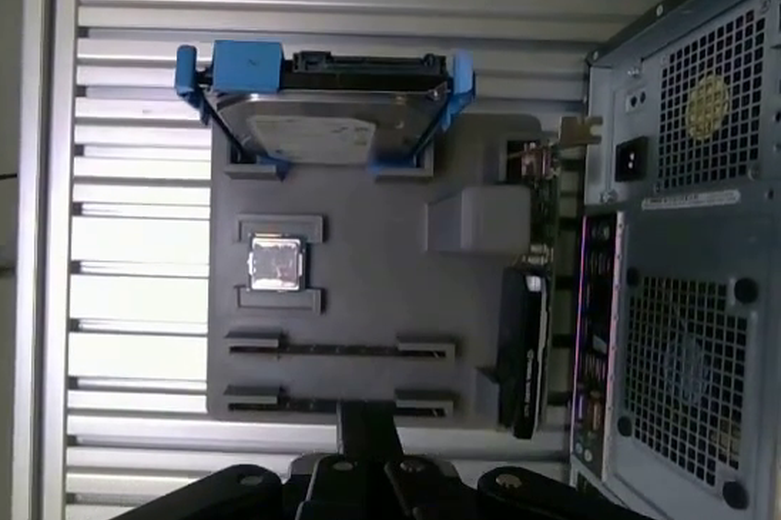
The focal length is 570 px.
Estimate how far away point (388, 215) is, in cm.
36.9
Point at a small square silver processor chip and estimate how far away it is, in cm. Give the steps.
Location: (275, 255)
Opposite edges: (248, 263), (304, 263)
Size in pixels = 304 - 248 = 56 px
Physical size ≈ 3.5 cm
Depth = focal length * physical size / size in pixels = 570 * 3.5 / 56 = 35.6 cm
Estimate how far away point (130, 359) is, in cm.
38.0
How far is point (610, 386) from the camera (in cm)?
32.1
